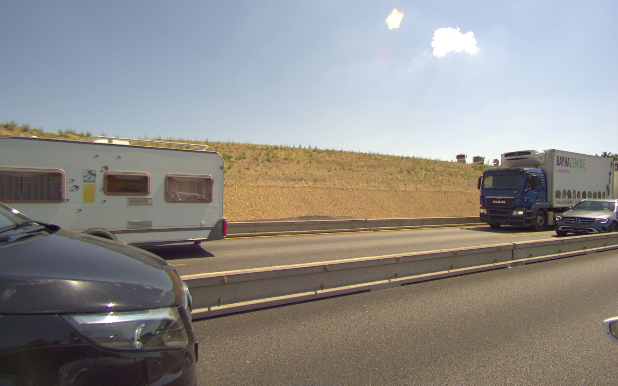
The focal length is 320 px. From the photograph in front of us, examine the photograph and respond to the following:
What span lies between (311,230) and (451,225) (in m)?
8.18

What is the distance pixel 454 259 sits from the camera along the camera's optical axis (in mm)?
6332

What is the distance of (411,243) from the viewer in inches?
387

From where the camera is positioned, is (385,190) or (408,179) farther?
(408,179)

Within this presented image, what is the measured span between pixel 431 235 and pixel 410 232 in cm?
115

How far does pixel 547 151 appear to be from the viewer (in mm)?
16531

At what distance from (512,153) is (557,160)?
200 cm

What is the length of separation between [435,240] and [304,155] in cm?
4910

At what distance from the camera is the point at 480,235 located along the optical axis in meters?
12.4

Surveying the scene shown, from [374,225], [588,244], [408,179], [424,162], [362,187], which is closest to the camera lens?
[588,244]

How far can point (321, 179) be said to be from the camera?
47.5 metres

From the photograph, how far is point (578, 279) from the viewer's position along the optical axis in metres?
5.98

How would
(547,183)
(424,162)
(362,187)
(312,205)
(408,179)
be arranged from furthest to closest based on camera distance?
(424,162), (408,179), (362,187), (312,205), (547,183)

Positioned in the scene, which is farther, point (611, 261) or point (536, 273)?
point (611, 261)

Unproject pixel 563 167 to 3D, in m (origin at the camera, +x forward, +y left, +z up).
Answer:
(16.74, -13.31, 1.40)

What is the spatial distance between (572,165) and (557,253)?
40.0ft

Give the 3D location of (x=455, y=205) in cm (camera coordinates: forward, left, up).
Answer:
(5443, -2470, -161)

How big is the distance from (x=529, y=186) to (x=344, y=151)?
52008 millimetres

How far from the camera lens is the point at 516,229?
1484 cm

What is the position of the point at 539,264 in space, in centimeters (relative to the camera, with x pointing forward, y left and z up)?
(724, -520, -152)

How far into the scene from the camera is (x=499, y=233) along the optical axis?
13.0 m

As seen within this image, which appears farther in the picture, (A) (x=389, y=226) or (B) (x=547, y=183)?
(B) (x=547, y=183)

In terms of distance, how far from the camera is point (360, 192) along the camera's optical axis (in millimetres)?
47541
